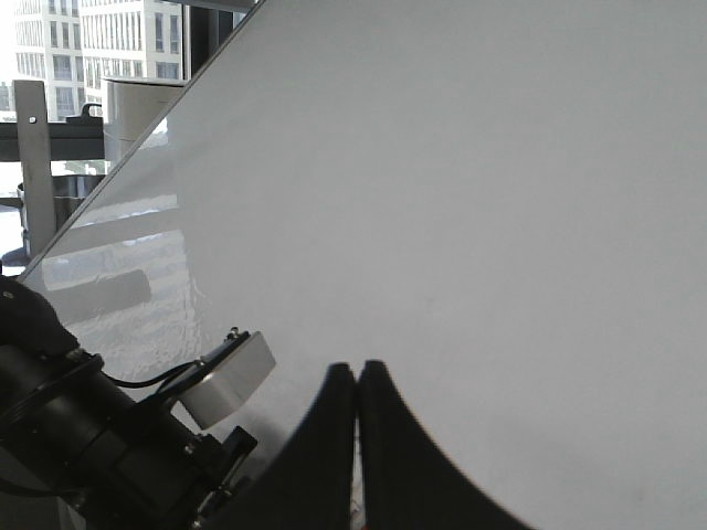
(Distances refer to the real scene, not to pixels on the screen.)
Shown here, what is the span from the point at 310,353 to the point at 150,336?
225mm

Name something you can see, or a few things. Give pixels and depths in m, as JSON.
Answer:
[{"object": "whiteboard", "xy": [497, 199], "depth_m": 0.379}]

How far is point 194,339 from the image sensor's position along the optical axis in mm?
504

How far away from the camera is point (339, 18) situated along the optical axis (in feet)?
2.294

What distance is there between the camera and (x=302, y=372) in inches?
15.81

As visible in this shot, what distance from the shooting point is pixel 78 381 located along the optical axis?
11.64 inches

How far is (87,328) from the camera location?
636 mm

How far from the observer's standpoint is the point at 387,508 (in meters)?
0.064

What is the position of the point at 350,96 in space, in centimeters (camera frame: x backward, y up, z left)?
(-57.4, 16.6, 0.8)

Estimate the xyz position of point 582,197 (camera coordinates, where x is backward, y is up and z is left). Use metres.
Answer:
(-0.340, 0.035, -0.141)

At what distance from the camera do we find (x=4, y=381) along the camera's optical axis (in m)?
0.285

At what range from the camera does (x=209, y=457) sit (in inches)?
11.60

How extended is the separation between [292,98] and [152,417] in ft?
1.493

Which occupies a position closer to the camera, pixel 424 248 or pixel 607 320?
pixel 607 320

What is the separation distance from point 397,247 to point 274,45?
1.606 ft

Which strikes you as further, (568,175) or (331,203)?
(331,203)

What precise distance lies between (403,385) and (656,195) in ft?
0.610

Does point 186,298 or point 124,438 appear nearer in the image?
point 124,438
